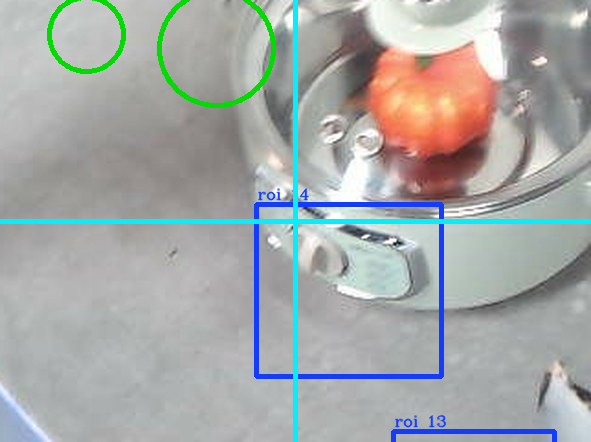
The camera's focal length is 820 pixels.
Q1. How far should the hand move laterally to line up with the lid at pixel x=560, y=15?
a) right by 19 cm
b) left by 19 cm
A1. a

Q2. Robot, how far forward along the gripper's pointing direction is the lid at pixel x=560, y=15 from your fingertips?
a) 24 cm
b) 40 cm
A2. b

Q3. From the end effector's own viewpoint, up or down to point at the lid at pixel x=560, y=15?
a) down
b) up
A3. b

